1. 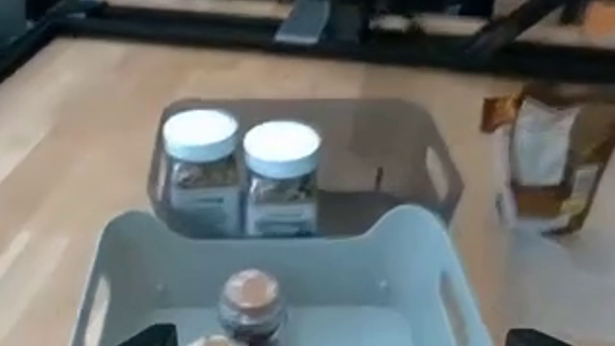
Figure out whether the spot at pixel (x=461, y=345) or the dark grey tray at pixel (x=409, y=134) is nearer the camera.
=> The spot at pixel (x=461, y=345) is closer.
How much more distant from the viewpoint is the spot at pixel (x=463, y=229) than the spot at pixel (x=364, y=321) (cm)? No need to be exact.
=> Roughly 9 cm.
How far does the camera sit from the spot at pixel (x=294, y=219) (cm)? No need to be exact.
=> Close to 38 cm.
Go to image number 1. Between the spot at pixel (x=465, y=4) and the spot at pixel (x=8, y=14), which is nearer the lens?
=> Going with the spot at pixel (x=465, y=4).
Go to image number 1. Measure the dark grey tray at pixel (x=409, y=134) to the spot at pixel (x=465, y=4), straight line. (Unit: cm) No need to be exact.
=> Best guess: 64 cm.
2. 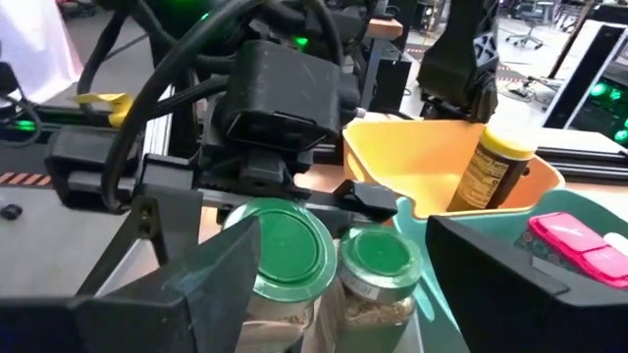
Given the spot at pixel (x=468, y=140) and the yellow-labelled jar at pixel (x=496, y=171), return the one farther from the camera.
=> Probably the spot at pixel (x=468, y=140).
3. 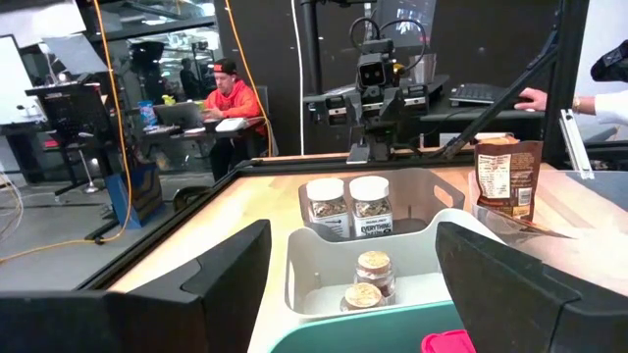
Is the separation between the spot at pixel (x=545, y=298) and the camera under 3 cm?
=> no
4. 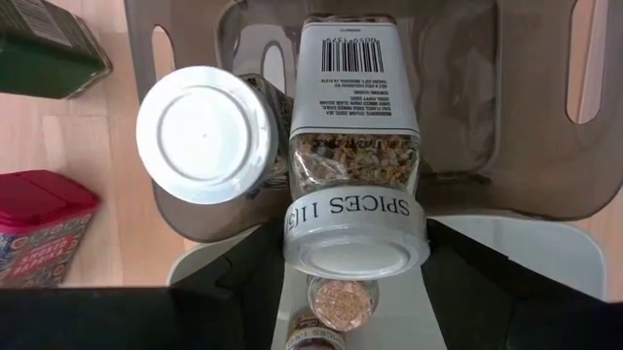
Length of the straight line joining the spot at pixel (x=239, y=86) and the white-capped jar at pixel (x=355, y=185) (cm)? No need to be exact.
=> Estimated: 5 cm.
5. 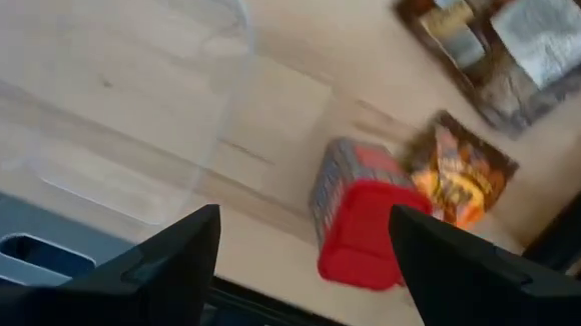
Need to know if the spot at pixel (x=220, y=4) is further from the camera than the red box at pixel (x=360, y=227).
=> yes
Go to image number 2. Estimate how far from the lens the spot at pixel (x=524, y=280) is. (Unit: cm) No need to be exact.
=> 6 cm from the camera.
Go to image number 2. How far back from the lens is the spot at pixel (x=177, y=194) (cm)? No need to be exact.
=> About 14 cm from the camera.
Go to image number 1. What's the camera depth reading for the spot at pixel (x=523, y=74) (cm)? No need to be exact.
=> 75 cm from the camera.
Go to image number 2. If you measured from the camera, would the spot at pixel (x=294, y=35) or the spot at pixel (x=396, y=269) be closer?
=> Going with the spot at pixel (x=396, y=269).
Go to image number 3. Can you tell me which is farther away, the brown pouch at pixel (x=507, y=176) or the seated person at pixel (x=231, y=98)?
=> That's the seated person.
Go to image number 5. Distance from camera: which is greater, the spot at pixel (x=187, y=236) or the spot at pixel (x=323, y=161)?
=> The spot at pixel (x=323, y=161) sits farther back.
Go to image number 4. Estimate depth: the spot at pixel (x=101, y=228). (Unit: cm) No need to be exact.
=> Looks like 23 cm.
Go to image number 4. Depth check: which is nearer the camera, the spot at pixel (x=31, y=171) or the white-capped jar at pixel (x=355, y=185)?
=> It's the white-capped jar at pixel (x=355, y=185).
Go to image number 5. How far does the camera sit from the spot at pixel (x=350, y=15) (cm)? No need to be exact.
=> I'd say 21 cm.
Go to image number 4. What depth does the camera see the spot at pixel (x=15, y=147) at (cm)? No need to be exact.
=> It's about 22 cm away.
